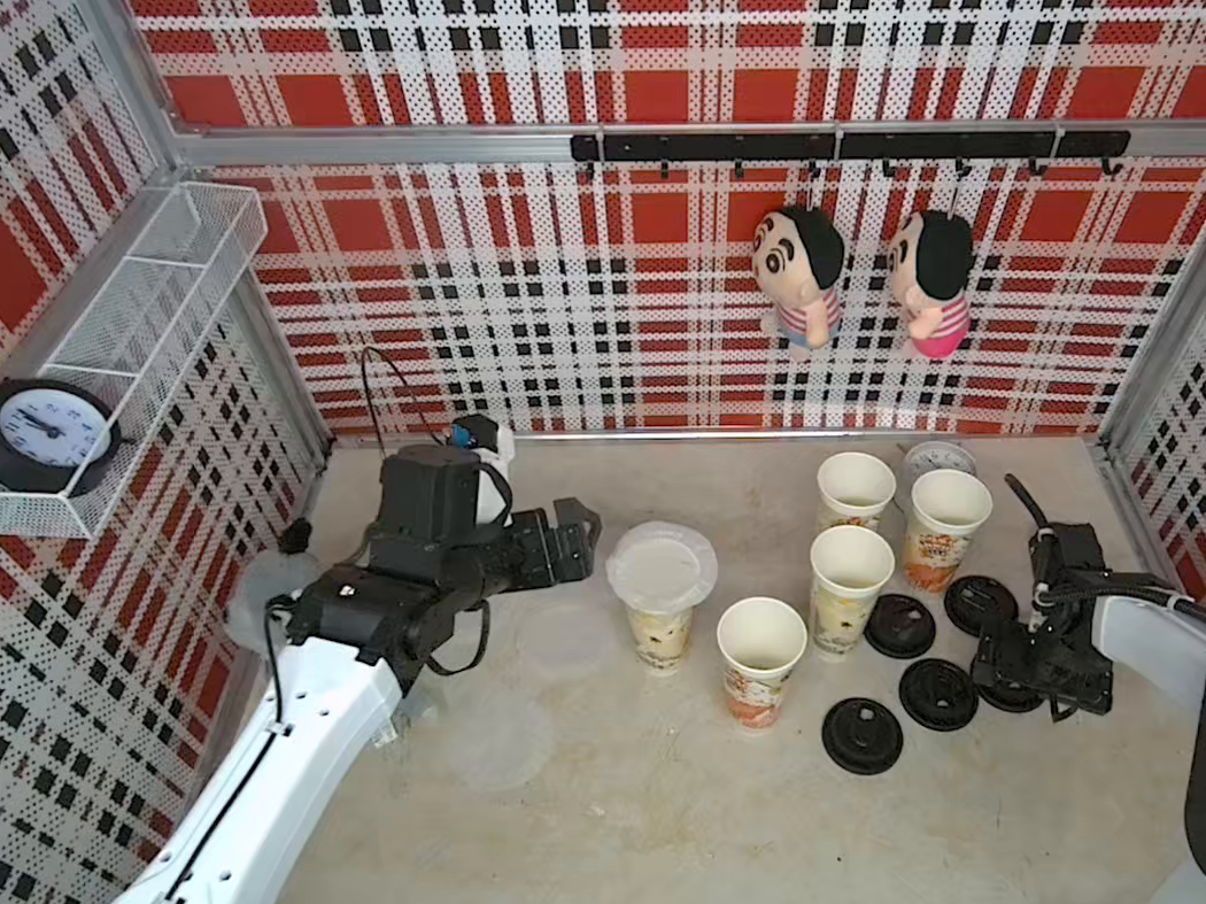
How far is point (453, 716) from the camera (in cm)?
96.4
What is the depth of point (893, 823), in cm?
88.9
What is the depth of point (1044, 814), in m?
0.883
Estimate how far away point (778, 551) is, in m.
1.122
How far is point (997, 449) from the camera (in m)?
1.249
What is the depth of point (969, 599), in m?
1.043
